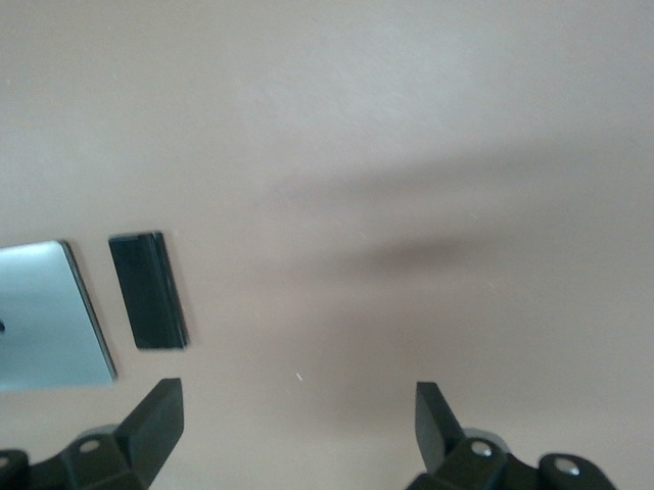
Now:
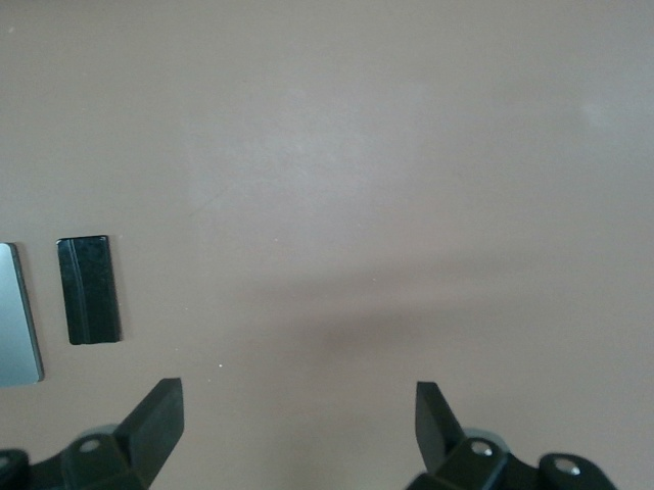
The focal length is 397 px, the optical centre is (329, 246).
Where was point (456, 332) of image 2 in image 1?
[601, 350]
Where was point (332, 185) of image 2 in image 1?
[438, 160]
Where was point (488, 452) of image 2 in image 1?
on the gripper
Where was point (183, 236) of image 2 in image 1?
[247, 230]
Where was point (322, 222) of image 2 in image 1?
[423, 210]
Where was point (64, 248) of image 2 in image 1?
[117, 246]
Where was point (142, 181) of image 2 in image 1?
[193, 164]
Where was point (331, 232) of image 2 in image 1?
[435, 223]
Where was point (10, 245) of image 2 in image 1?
[62, 243]
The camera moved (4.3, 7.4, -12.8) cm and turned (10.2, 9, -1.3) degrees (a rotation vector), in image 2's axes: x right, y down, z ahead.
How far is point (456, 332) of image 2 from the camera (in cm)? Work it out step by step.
In image 1: (601, 350)
Lens distortion: small
With the camera's turn undone = (601, 350) rotated by (-10.2, -9, 1.3) degrees = (528, 422)
Parallax in y = 422 - 332 = 90 px
Pixels from centre = 422 - 246 = 176 px
Depth = (focal length * move down - pixels from centre * move ahead) / parallax = (397 * 7.4 - 176 * (-12.8)) / 90 = (2937.8 - (-2252.8)) / 90 = 5190.6 / 90 = 57.7 cm
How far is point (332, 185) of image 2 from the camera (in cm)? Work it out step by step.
In image 1: (438, 160)
Lens distortion: small
With the camera's turn undone = (438, 160) rotated by (-10.2, -9, 1.3) degrees = (373, 235)
Parallax in y = 235 - 185 = 50 px
Pixels from centre = 235 - 246 = -11 px
Depth = (focal length * move down - pixels from centre * move ahead) / parallax = (397 * 7.4 - (-11) * (-12.8)) / 50 = (2937.8 - 140.8) / 50 = 2797 / 50 = 55.9 cm
